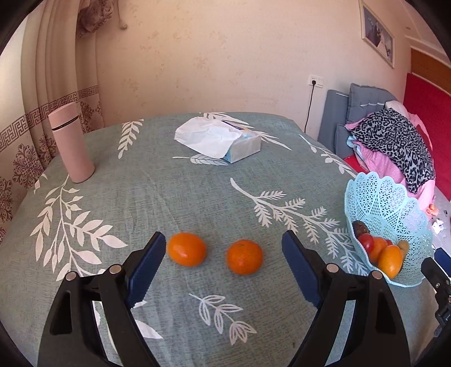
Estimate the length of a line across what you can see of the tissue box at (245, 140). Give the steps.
True size ≈ 6.3 cm
Edges: (239, 159), (249, 130)
Size in the image = √((249 - 239)² + (159 - 130)²) = 31 px
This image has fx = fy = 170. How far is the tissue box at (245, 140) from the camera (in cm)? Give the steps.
Depth = focal length × true size / size in the image = 170 × 6.3 / 31 = 34.5 cm
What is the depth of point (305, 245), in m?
0.201
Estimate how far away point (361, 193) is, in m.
0.236
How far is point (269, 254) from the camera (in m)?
0.193
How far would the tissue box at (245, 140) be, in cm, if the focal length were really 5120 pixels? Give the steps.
Depth = focal length × true size / size in the image = 5120 × 6.3 / 31 = 1040.5 cm
